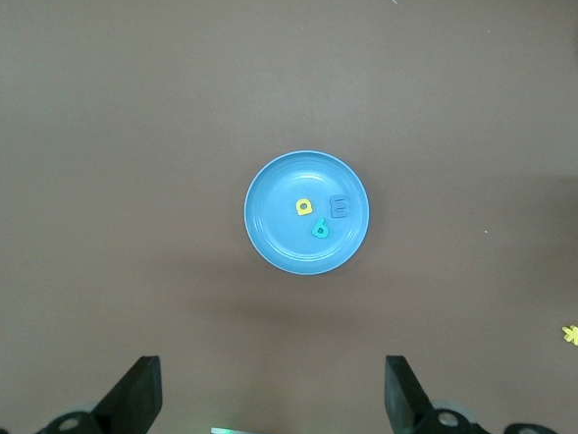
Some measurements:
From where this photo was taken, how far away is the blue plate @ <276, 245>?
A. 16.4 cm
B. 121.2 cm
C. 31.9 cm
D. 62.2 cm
D. 62.2 cm
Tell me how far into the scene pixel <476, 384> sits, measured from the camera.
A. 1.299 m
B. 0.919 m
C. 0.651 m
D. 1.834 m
C. 0.651 m
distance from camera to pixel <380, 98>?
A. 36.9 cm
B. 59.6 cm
B. 59.6 cm
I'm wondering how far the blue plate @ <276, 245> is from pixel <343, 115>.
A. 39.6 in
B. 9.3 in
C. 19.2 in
B. 9.3 in
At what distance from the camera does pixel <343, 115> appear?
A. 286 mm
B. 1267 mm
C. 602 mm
C. 602 mm
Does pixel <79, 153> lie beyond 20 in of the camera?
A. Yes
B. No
A. Yes
